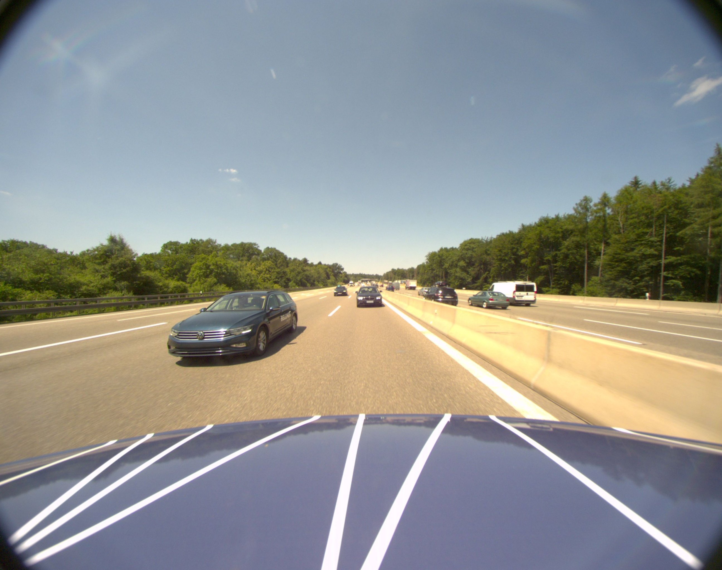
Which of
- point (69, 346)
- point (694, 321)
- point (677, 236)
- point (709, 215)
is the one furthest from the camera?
point (677, 236)

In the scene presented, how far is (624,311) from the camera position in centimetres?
1993

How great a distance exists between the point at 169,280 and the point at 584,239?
8035 cm

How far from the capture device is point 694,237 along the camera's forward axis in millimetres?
41128

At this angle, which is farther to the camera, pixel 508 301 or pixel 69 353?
pixel 508 301

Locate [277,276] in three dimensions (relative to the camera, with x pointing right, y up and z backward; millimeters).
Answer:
(-25892, 3389, -77431)

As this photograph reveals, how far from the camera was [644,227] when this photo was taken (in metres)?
49.6

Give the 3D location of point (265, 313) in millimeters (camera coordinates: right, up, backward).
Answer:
(-2460, -647, -6400)

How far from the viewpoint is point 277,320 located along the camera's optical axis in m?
6.71

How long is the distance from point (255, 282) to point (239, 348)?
54.0 metres

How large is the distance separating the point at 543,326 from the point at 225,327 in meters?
12.6

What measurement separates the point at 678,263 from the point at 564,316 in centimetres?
5669

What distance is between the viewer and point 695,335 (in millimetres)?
9913

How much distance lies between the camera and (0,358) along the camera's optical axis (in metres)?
6.67

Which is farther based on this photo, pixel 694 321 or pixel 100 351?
pixel 694 321

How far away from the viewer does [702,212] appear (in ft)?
123

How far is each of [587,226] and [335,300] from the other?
64985mm

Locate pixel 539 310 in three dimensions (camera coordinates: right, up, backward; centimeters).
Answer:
(1369, -173, -1965)

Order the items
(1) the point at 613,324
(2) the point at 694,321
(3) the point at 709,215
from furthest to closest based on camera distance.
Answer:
(3) the point at 709,215 → (2) the point at 694,321 → (1) the point at 613,324

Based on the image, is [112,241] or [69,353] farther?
[112,241]

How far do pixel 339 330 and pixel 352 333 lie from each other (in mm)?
740

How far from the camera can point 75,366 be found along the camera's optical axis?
5.73m

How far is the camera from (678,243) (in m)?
45.0
